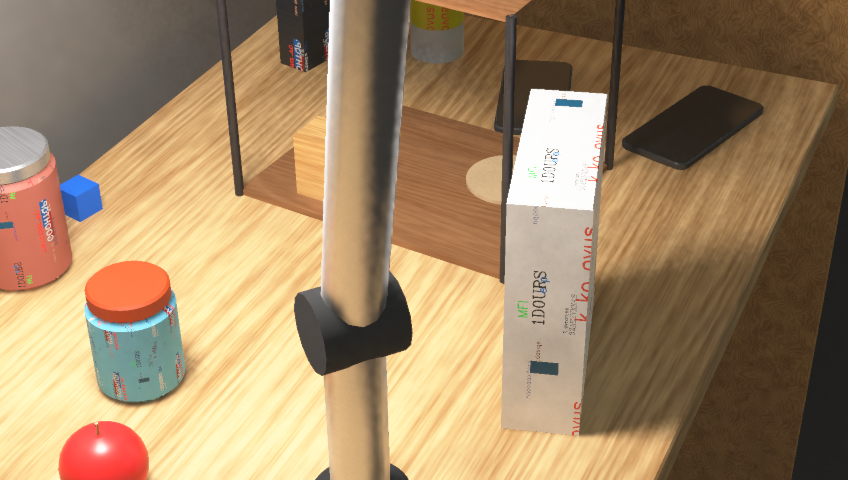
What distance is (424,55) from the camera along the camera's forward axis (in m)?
1.597

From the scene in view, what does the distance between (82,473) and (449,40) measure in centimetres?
75.0

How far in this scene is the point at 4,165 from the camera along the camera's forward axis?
118.8 centimetres

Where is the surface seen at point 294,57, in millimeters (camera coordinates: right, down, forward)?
(-142, -201, 1583)

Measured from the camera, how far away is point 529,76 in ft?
5.095

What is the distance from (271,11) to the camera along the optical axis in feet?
5.959

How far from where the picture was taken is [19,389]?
1.143 m

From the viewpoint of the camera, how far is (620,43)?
1.331m

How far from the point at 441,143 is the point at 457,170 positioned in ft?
0.178

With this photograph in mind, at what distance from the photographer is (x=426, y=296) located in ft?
4.066

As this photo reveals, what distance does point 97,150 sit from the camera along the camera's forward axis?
153.6cm

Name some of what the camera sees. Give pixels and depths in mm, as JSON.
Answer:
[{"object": "cube", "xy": [81, 198], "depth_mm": 1332}, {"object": "box", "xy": [551, 260], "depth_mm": 1003}]

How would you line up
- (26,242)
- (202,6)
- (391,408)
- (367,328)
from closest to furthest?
(367,328) → (391,408) → (26,242) → (202,6)

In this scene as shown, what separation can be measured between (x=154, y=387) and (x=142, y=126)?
0.446 meters

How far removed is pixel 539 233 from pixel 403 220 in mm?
349

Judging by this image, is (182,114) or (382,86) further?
(182,114)

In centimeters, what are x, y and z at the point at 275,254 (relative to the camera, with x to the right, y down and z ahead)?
(-13.3, 1.3, 129.4)

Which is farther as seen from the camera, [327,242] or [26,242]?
[26,242]
